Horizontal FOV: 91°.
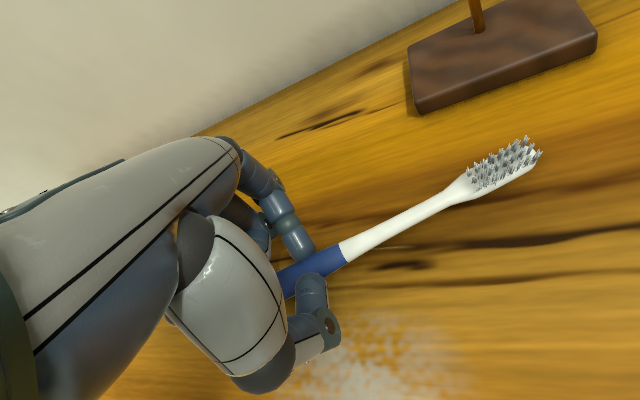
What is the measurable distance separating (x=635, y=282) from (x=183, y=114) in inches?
15.30

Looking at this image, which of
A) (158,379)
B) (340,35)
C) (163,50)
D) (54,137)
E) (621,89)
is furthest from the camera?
(54,137)

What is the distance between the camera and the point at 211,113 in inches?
14.09

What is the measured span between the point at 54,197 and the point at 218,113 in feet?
1.025

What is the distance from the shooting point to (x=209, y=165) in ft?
0.326

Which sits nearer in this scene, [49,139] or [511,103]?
[511,103]

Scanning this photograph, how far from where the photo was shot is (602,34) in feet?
0.533

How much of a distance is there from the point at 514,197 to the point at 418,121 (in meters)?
0.078

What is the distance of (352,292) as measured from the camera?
0.551 feet

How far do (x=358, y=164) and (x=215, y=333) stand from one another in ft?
0.498

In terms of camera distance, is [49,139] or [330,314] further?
[49,139]

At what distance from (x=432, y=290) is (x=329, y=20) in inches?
8.89

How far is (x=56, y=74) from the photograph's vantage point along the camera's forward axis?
327mm

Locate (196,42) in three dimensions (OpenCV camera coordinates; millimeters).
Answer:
(-112, -142, 285)

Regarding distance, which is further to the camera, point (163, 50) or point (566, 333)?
point (163, 50)

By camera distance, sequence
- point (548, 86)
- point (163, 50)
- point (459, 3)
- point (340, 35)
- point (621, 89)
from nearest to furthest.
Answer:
point (621, 89) → point (548, 86) → point (459, 3) → point (340, 35) → point (163, 50)

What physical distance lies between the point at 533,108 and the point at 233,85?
0.264 m

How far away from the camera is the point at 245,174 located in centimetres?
13.8

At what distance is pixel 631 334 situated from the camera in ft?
0.345

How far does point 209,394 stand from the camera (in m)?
0.186

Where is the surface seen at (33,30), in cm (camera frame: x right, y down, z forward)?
(-26.0, -15.4, 28.7)

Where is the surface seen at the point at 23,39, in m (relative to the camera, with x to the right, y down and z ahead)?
(-0.277, -0.150, 0.295)

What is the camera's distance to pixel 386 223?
150 millimetres
